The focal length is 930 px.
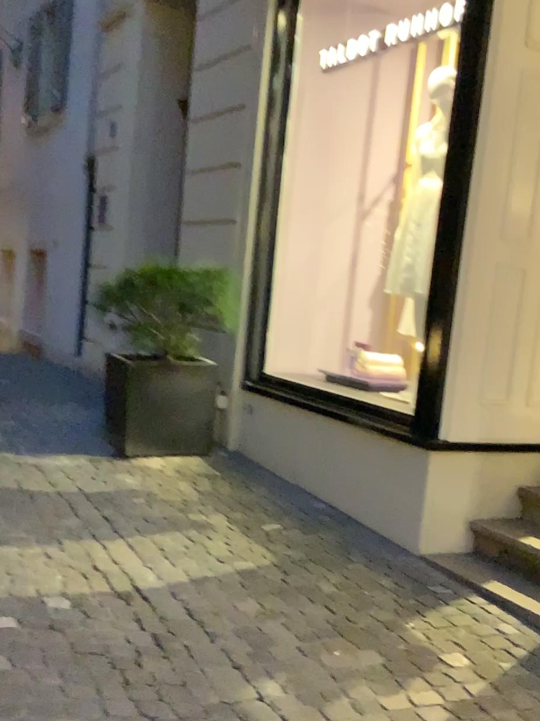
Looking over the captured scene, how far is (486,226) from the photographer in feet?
14.5

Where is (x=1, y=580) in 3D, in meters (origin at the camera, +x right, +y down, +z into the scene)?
(-1.02, 0.83, 3.51)

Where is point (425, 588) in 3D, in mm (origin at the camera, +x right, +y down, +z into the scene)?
(658, 972, 3957)

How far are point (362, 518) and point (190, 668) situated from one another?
71.6 inches

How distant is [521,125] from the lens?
4454 millimetres

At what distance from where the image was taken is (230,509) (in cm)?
495

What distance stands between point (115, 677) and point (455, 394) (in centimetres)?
225

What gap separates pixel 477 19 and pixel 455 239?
100 centimetres

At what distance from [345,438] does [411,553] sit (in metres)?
0.76

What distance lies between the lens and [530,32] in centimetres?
443

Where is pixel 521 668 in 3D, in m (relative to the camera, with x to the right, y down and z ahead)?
(0.88, 1.08, 3.26)

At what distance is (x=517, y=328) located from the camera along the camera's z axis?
4599 mm

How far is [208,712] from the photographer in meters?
2.75

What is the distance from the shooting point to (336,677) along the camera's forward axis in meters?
3.09

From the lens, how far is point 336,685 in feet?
9.94

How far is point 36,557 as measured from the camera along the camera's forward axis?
382cm
